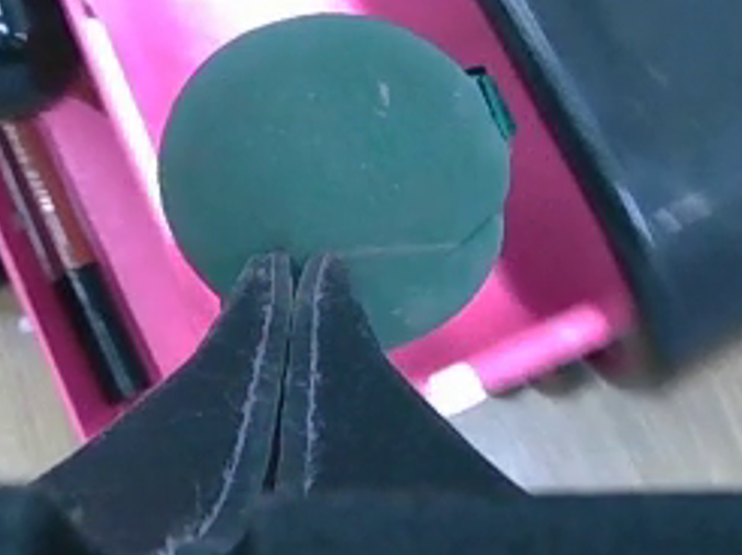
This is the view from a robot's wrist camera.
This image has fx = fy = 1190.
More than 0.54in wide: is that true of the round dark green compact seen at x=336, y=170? yes
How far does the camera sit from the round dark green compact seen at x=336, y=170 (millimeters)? 141mm
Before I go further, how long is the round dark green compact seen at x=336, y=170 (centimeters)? 4.4cm
